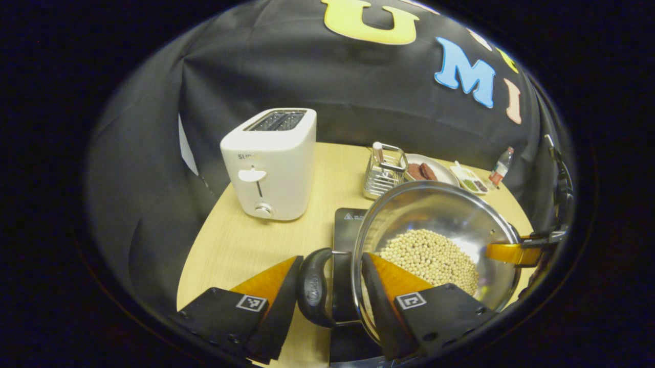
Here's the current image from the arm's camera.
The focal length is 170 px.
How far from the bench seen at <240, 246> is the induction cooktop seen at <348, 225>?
Roughly 19.5 cm

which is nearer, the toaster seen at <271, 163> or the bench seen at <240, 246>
The toaster

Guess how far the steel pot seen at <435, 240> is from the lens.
Roughly 20.4 cm

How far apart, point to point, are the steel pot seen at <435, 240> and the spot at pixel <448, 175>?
Roughly 40.6 cm

